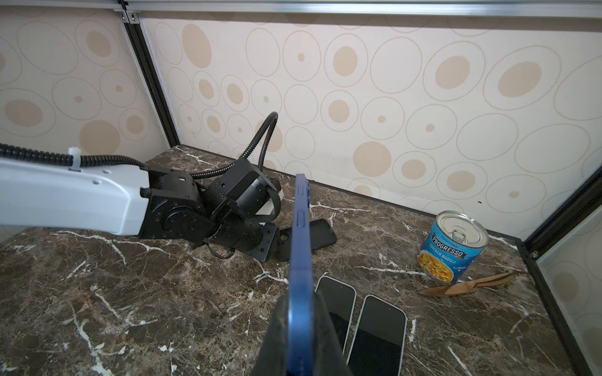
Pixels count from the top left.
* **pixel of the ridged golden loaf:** Not in the image
* **range to pixel [79, 345]:** 33.5 centimeters
* **point-to-point distance pixel [399, 98]–pixel [538, 299]:** 46.4 centimeters
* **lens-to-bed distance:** Not in view
